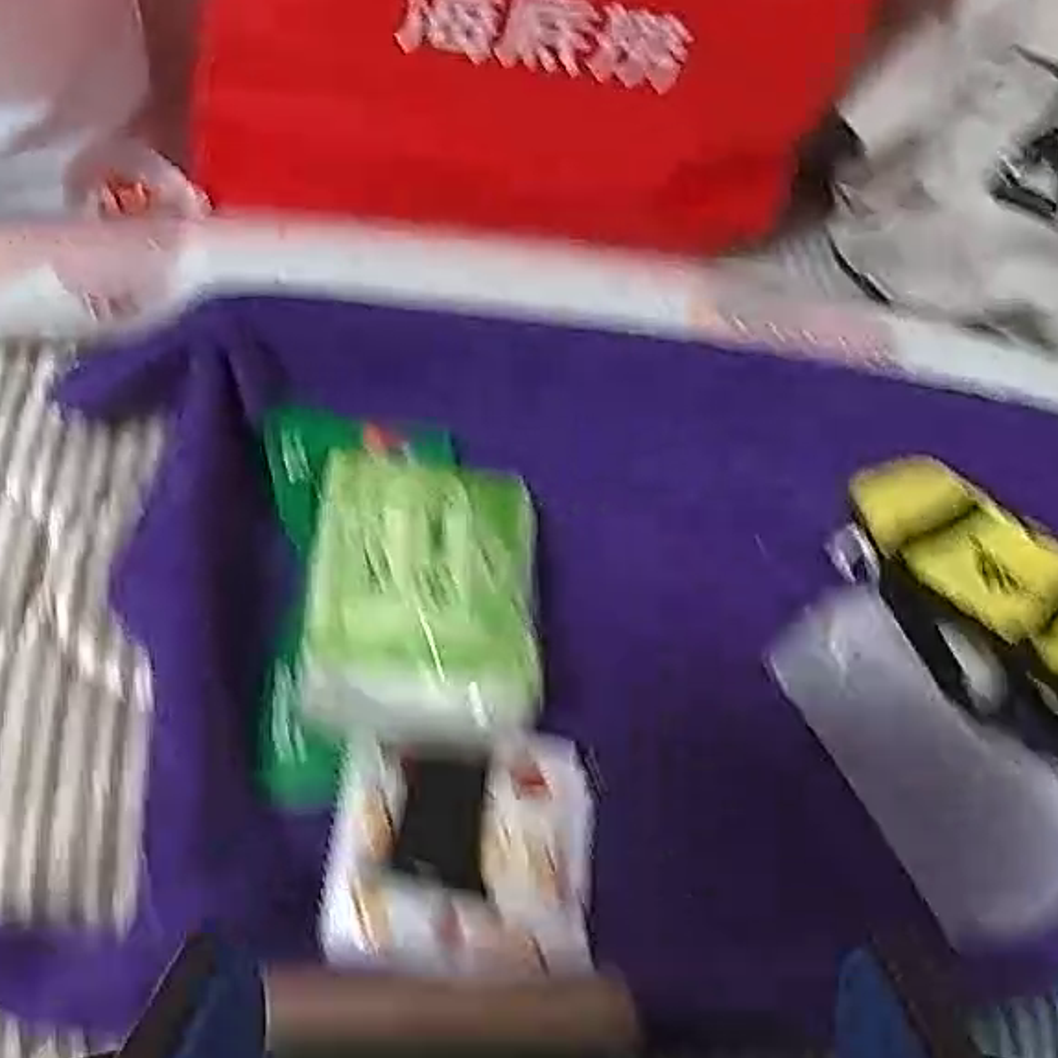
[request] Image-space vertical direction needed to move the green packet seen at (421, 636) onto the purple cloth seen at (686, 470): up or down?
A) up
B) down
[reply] A) up
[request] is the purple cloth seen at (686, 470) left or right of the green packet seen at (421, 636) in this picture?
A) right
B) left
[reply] A) right
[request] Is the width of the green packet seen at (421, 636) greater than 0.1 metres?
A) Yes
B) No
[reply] B) No
